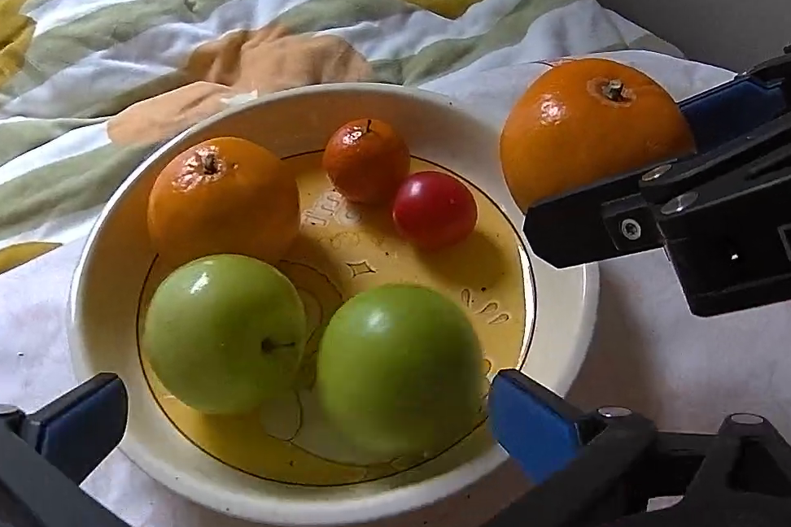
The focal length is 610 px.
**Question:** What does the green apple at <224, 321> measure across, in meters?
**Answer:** It's about 0.052 meters across.

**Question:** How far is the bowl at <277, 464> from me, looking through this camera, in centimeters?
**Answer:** About 19.6 centimeters from the camera.

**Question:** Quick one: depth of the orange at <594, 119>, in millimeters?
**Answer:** I'd estimate 138 millimeters.

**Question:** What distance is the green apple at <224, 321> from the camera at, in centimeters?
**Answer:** Approximately 18.2 centimeters.

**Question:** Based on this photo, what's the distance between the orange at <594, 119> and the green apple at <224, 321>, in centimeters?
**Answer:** Around 12.0 centimeters, point to point.

